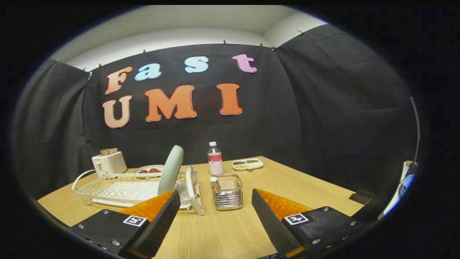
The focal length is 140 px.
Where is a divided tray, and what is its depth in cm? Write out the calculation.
Pixel: (247, 164)
Edges: (232, 166), (263, 162)
Span in the image = √((263 - 232)² + (166 - 162)²) = 31 px
Real span ≈ 15.9 cm
Distance from the camera = focal length × real span / span in the image = 140 × 15.9 / 31 = 71.8 cm
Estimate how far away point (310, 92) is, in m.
0.73
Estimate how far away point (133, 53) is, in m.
0.83
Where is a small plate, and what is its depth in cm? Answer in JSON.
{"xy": [148, 169], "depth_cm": 76.3}
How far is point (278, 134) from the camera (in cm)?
89.2
